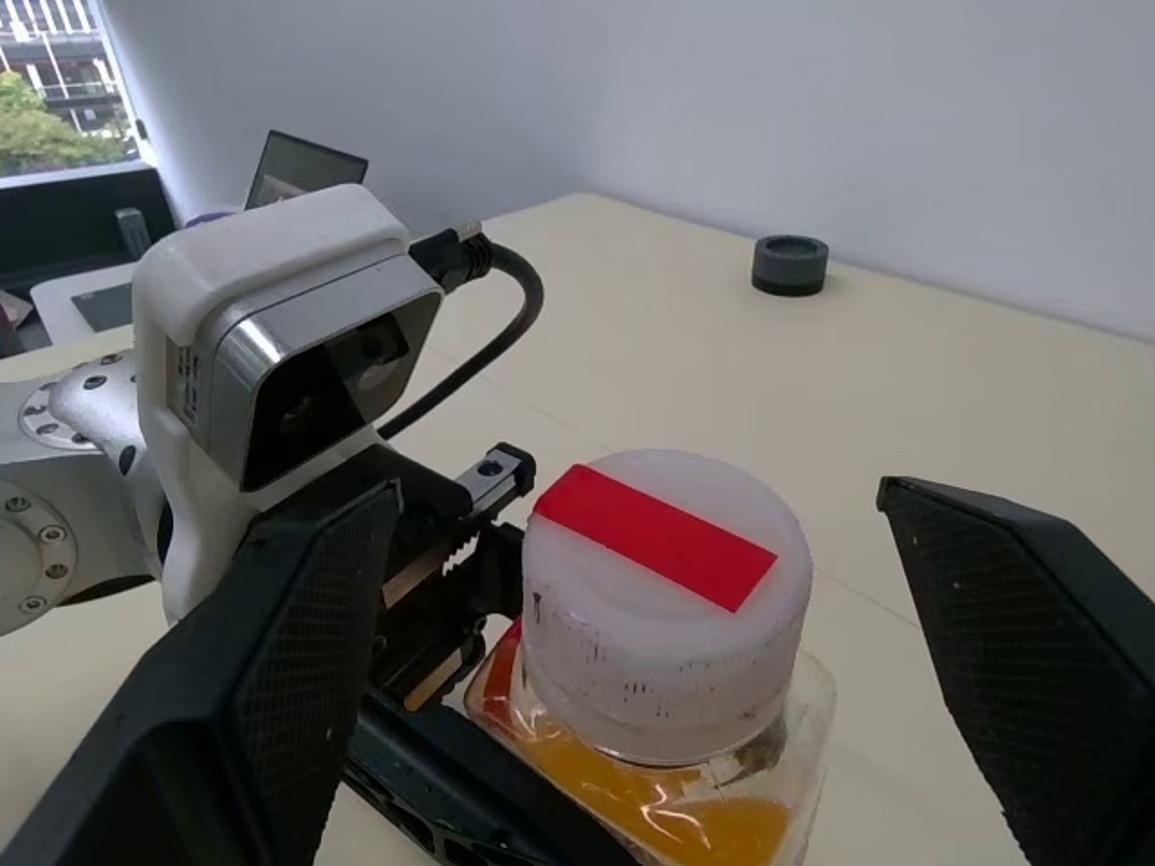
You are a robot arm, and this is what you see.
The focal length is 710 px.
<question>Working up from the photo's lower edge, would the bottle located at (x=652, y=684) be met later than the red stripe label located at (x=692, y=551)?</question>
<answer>No.</answer>
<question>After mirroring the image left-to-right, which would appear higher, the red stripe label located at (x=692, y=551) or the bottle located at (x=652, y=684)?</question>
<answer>The red stripe label.</answer>
